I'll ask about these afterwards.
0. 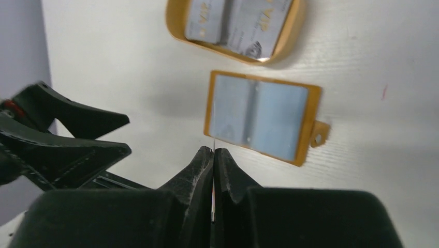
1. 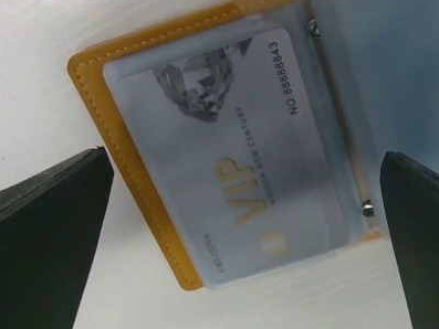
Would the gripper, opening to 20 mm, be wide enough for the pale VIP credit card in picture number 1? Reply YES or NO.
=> NO
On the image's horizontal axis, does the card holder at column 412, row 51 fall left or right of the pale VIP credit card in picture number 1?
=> right
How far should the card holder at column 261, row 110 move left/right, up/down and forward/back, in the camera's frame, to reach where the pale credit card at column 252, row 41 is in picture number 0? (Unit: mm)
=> left 13 mm, up 89 mm, back 8 mm
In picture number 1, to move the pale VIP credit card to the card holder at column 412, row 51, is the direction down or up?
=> up
